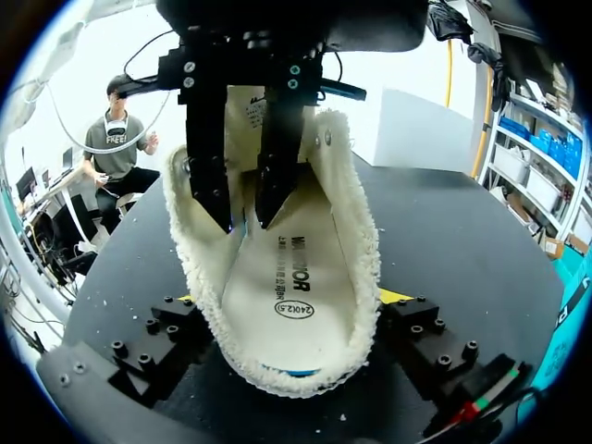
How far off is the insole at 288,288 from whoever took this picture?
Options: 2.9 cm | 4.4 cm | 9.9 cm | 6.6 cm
9.9 cm
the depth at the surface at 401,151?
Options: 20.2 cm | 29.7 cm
29.7 cm
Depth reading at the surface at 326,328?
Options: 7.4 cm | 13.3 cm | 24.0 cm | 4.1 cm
7.4 cm
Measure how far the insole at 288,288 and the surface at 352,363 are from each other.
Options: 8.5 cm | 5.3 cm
5.3 cm
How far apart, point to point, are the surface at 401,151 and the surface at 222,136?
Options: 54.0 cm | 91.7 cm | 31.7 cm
31.7 cm
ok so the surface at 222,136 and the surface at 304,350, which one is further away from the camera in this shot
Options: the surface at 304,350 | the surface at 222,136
the surface at 222,136
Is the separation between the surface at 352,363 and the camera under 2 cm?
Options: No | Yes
No
